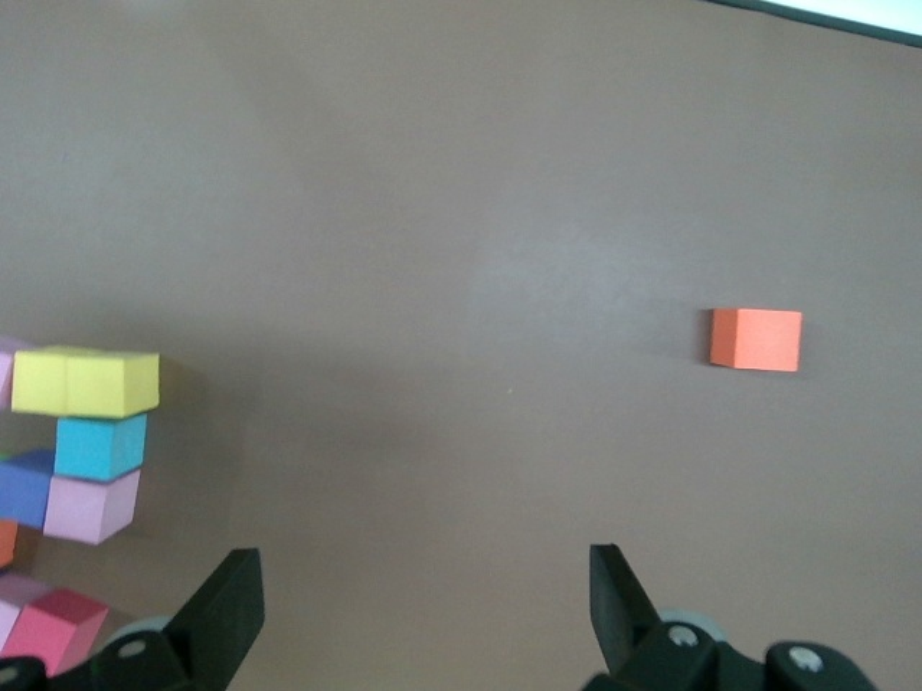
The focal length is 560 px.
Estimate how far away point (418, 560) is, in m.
0.627
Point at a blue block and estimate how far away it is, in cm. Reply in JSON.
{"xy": [97, 449], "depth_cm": 56.5}
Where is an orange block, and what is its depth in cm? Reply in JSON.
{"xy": [751, 339], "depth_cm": 54.2}
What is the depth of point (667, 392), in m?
0.606
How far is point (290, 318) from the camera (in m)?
0.616
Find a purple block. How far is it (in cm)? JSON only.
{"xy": [88, 511], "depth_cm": 57.4}
